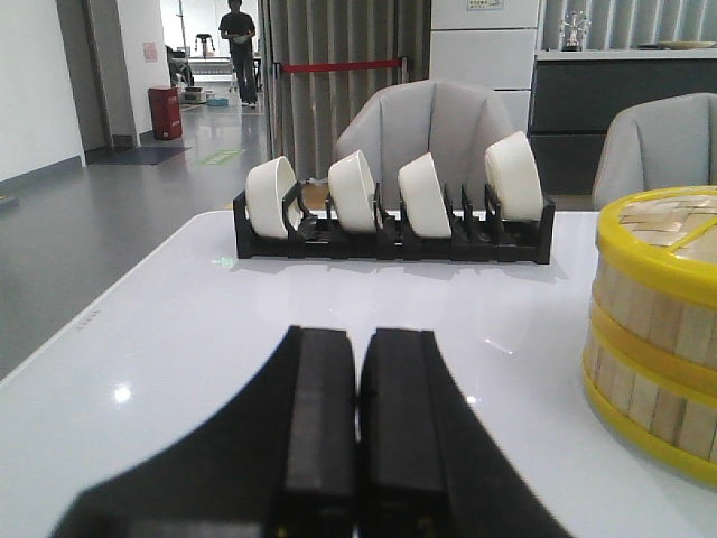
Which one is closer to the lens, the spot at pixel column 688, row 345 or the spot at pixel column 276, row 334, in this image?
Options: the spot at pixel column 688, row 345 | the spot at pixel column 276, row 334
Answer: the spot at pixel column 688, row 345
What depth would a depth sensor at the camera report for the spot at pixel column 648, row 333?
Options: 75.4 cm | 331.4 cm | 158.1 cm | 36.0 cm
Answer: 36.0 cm
Which object has the greater depth, the spot at pixel column 196, row 321 or the spot at pixel column 29, row 374?
Options: the spot at pixel column 196, row 321 | the spot at pixel column 29, row 374
Answer: the spot at pixel column 196, row 321
